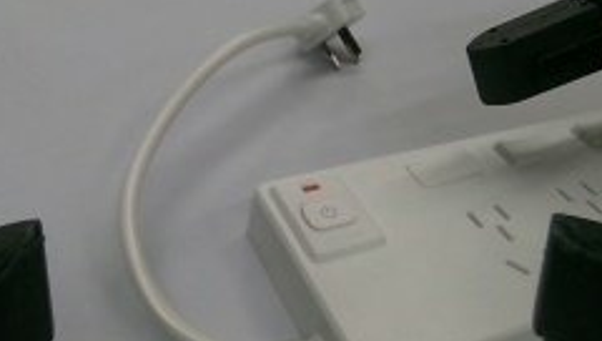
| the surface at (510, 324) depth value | 17.2 cm. |
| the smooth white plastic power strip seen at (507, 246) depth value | 19.8 cm. |
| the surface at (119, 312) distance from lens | 17.9 cm. |
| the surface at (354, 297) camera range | 17.1 cm. |
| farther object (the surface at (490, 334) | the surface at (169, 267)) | The surface at (169, 267). |
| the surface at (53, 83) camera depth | 27.5 cm. |
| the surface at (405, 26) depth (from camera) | 37.7 cm. |
